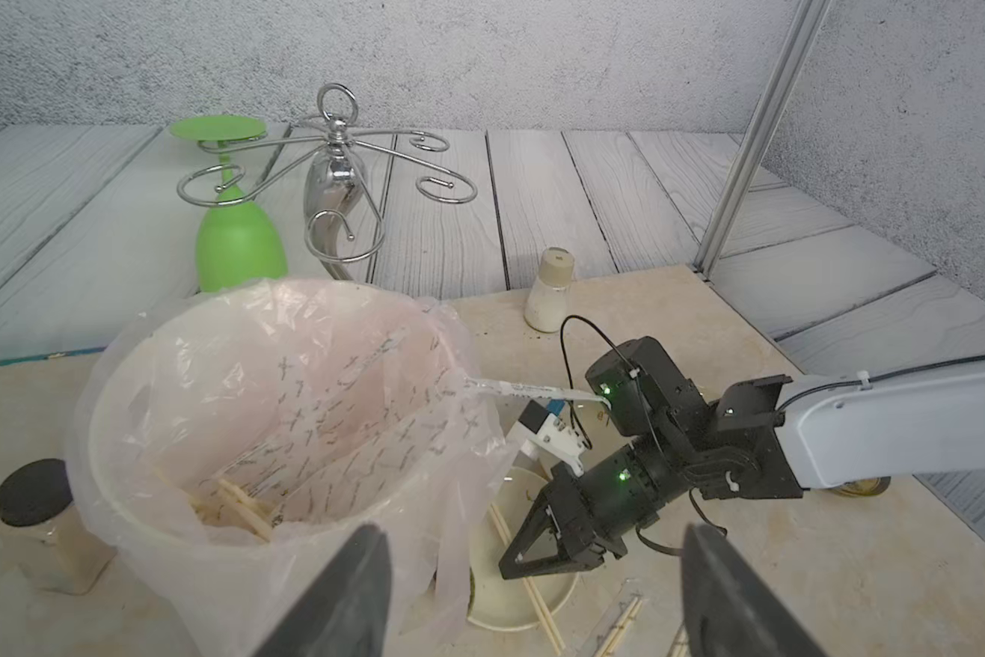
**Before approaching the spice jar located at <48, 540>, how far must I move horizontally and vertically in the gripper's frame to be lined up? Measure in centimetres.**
left: 33.3, down: 23.6

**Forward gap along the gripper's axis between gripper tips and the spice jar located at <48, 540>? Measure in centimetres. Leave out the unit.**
16.8

